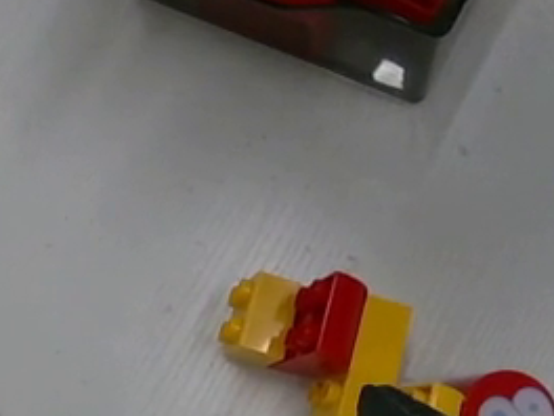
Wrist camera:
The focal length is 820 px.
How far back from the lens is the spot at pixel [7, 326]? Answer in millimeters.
360 mm

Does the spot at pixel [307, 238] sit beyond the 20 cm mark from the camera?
Yes

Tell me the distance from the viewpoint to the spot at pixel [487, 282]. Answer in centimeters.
36.0 cm

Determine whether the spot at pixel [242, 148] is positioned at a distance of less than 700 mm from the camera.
Yes

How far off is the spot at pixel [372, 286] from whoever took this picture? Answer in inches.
14.2 in

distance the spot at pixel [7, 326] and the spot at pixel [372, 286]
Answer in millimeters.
164 mm

